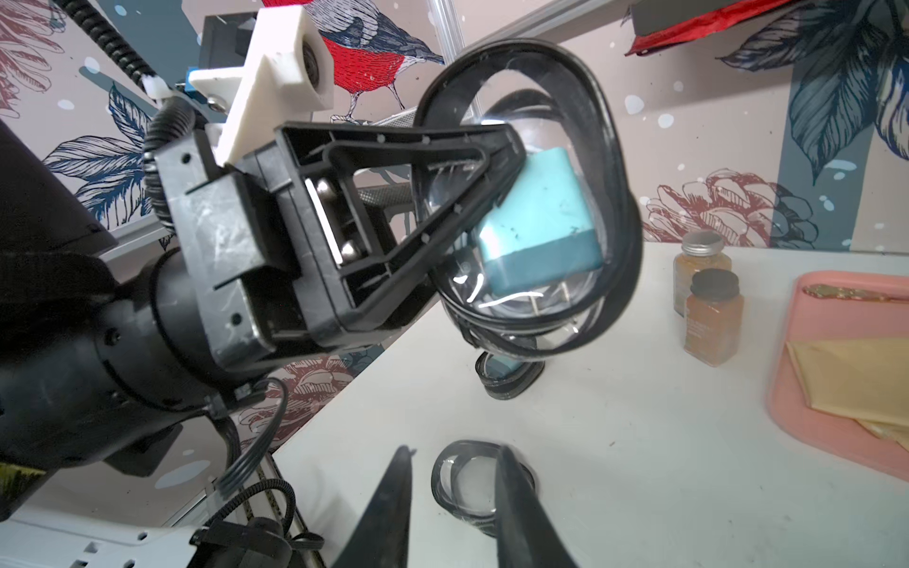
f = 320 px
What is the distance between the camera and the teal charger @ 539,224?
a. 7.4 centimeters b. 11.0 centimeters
b
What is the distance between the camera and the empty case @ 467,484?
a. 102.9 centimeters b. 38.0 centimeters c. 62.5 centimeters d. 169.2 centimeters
b
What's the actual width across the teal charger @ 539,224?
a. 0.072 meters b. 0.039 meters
b
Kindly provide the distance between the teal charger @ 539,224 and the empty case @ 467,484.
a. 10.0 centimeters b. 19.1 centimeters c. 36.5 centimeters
c
